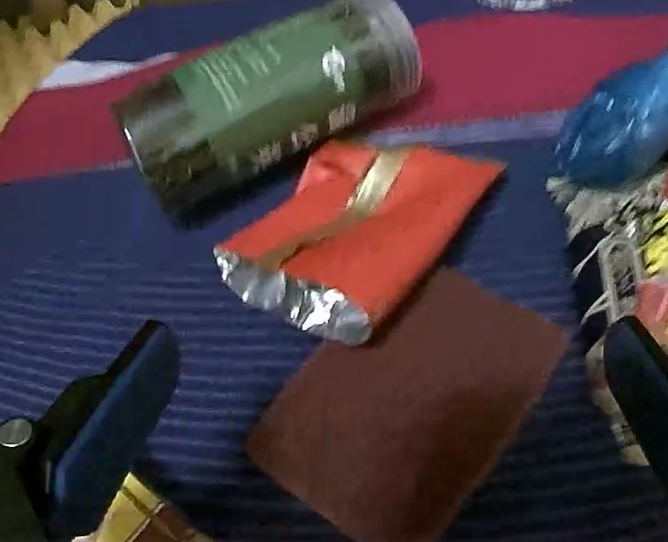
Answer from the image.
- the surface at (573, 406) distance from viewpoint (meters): 0.139
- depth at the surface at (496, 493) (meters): 0.128
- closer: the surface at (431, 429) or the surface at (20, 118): surface at (431, 429)
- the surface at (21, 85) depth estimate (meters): 0.461
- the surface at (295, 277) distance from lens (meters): 0.152
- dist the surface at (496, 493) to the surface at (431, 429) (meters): 0.026
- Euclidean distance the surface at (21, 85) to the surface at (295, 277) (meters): 0.488
